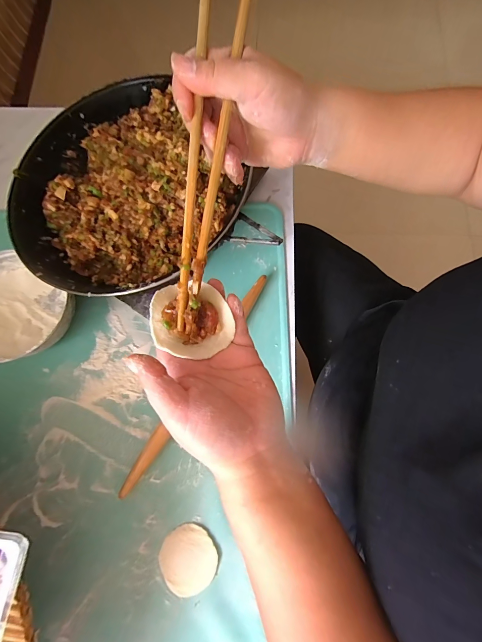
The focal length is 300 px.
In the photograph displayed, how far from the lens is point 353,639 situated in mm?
174

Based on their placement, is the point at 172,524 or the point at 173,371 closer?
the point at 173,371

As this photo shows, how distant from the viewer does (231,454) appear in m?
0.193

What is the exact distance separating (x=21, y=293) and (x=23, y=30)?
63.67 inches

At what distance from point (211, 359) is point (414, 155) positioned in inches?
10.15

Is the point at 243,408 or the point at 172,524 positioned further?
the point at 172,524

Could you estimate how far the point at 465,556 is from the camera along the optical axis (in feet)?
0.447

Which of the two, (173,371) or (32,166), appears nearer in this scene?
(173,371)

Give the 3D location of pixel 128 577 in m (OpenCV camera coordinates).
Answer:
(-0.127, 0.305, 0.378)

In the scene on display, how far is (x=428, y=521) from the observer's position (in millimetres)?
156

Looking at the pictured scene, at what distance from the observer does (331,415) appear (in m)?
0.342

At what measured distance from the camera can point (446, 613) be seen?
138 mm

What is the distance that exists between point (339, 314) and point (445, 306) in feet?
0.839

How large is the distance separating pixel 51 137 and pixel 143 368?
0.430 metres

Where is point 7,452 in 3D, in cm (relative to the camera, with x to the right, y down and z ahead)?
(-29.3, 17.1, 43.5)

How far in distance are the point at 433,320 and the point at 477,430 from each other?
81 millimetres

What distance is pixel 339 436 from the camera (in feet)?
1.049

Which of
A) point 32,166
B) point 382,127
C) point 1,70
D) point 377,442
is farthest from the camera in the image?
point 1,70

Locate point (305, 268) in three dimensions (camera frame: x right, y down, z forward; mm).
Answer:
(110, -84, 478)

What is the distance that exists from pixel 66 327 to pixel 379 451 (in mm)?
404

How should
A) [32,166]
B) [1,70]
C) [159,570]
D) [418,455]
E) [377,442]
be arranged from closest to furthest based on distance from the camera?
[418,455] < [377,442] < [159,570] < [32,166] < [1,70]

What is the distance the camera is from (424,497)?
0.162 metres

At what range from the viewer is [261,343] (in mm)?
425
